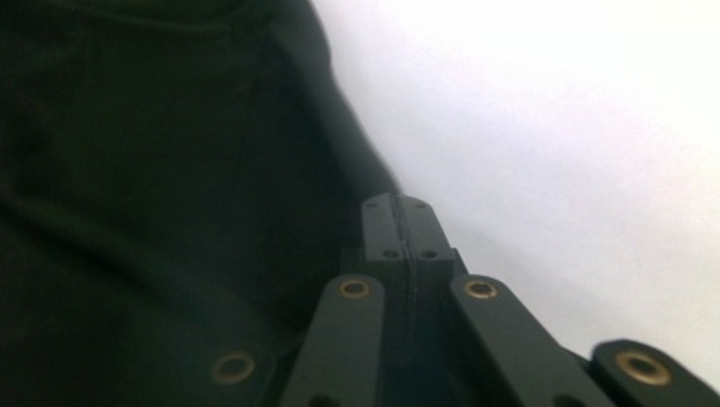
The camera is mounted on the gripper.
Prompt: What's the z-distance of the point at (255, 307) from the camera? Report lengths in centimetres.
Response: Roughly 11.1 centimetres from the viewpoint.

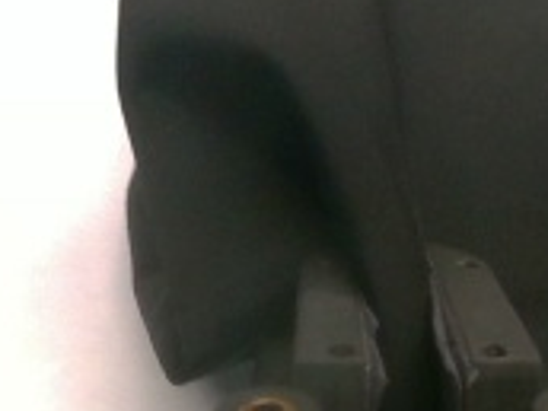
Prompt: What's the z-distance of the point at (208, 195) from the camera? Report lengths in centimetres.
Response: Roughly 9.9 centimetres from the viewpoint.

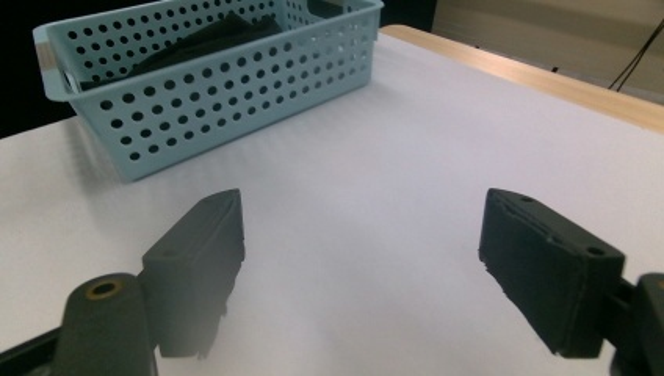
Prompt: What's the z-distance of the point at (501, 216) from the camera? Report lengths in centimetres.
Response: Roughly 8.7 centimetres from the viewpoint.

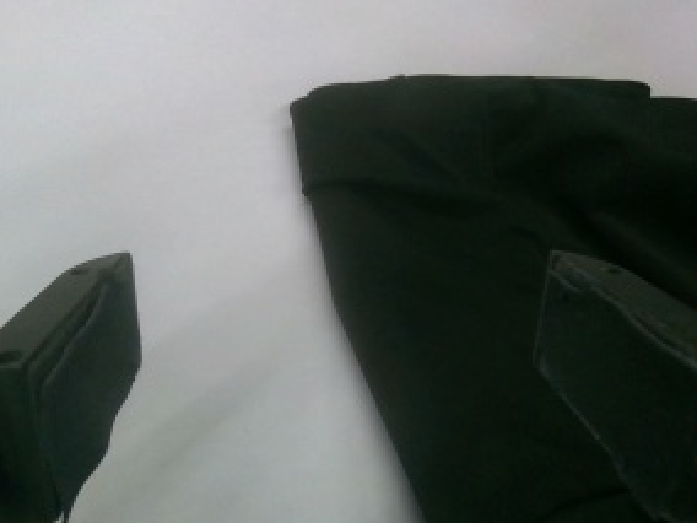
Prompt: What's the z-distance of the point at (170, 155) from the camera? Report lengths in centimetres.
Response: Roughly 19.1 centimetres from the viewpoint.

